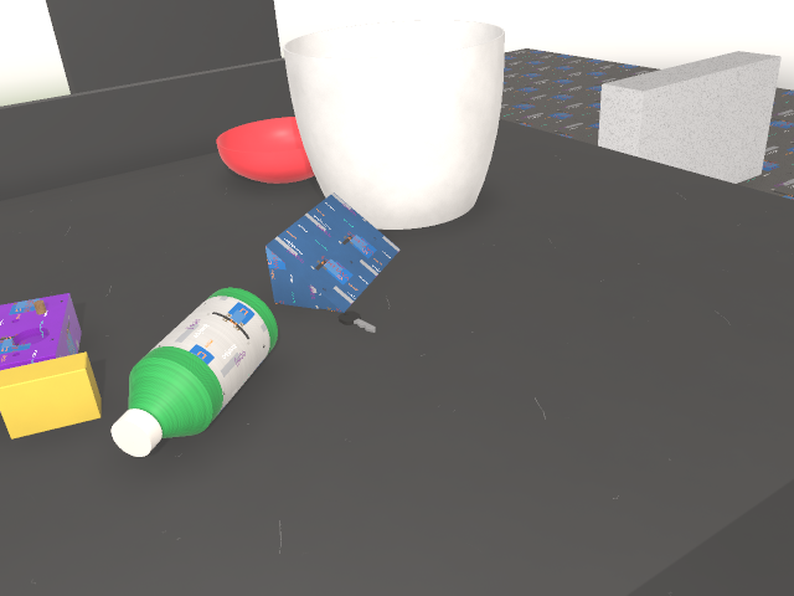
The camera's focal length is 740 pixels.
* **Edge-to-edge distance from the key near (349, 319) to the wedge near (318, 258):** 0.6 cm
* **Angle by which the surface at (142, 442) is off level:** 90 deg
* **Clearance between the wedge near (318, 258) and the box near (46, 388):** 18.9 cm
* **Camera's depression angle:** 28 deg
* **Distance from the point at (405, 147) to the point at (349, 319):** 21.8 cm
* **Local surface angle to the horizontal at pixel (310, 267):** 39 deg
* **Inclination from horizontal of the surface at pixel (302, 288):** 90 deg
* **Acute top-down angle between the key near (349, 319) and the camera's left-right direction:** 48 deg
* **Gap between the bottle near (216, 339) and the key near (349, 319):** 7.8 cm
